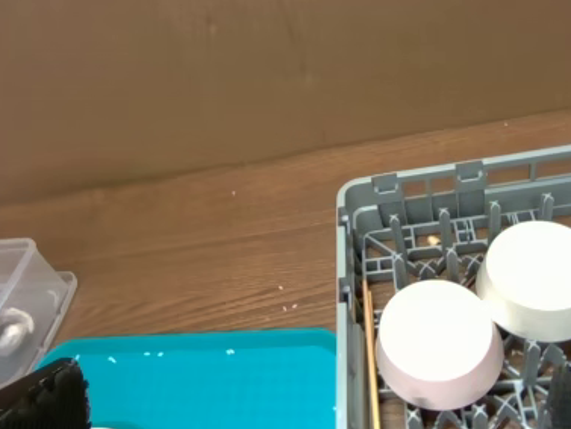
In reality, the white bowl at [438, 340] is 4.2 in wide.
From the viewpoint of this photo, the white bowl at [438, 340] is 16.7 in away.
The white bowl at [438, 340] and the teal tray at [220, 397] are 10.2 in apart.
